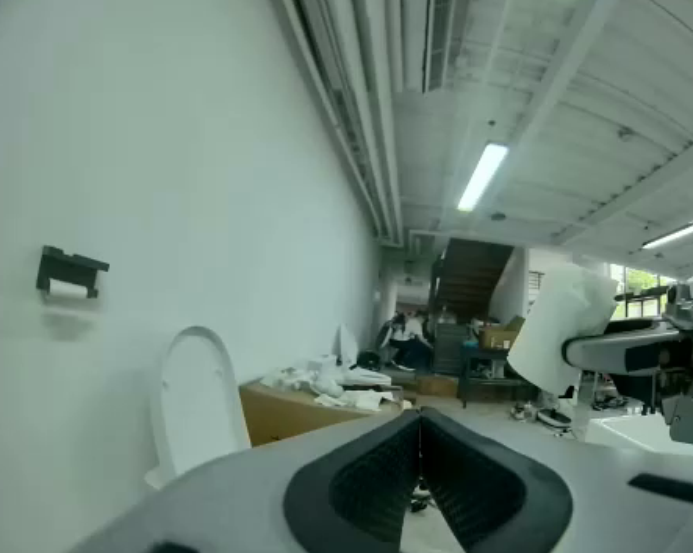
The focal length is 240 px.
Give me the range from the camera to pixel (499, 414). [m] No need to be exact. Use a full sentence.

The range from the camera to pixel (499, 414) is 2.34 m.

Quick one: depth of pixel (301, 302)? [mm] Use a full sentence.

Relative to the camera, pixel (301, 302) sits at a depth of 1890 mm.

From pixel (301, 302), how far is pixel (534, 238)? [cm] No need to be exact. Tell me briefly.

Straight-line distance, pixel (301, 302) to pixel (534, 238): 399 cm.

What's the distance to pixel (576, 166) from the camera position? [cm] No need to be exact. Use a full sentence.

The z-distance from the camera to pixel (576, 166) is 166 cm.

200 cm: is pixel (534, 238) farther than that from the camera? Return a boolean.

True

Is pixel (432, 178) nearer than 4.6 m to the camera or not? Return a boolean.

True

